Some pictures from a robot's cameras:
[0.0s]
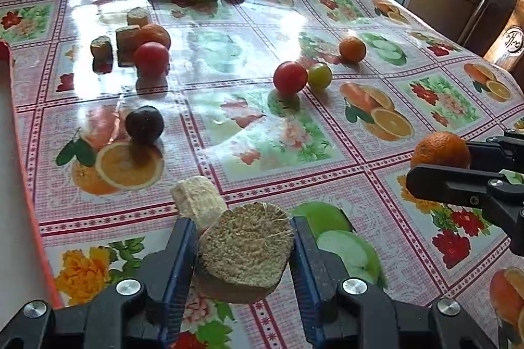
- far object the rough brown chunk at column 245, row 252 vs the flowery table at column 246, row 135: The flowery table.
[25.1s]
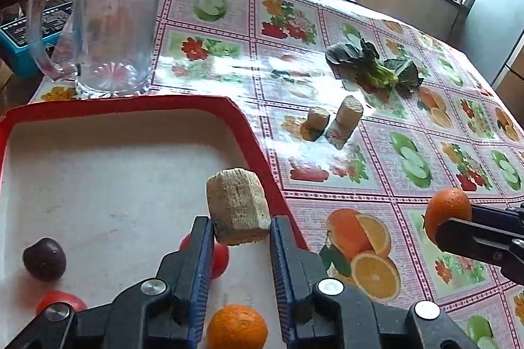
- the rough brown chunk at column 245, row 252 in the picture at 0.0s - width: 2.9 cm.
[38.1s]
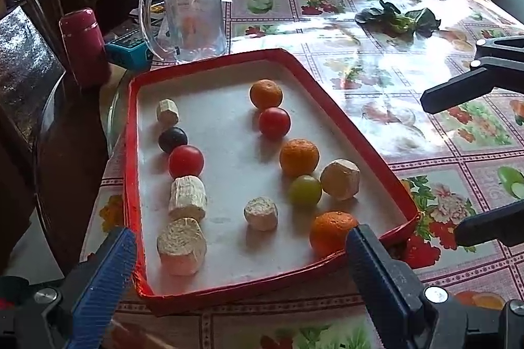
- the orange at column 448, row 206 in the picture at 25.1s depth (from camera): 14.9 cm.
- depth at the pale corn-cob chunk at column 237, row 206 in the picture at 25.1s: 12.4 cm.
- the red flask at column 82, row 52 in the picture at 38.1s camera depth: 47.6 cm.
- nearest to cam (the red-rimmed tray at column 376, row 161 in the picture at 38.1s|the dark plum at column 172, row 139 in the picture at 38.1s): The red-rimmed tray.
